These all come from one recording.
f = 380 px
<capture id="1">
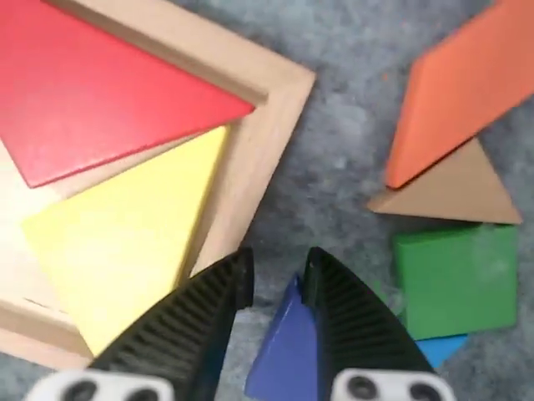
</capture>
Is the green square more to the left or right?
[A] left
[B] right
B

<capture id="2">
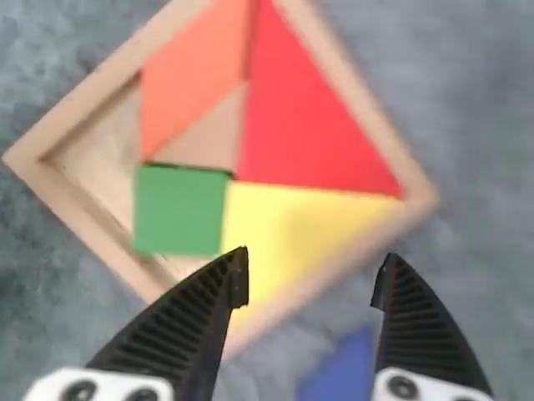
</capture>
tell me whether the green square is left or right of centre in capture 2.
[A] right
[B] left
B

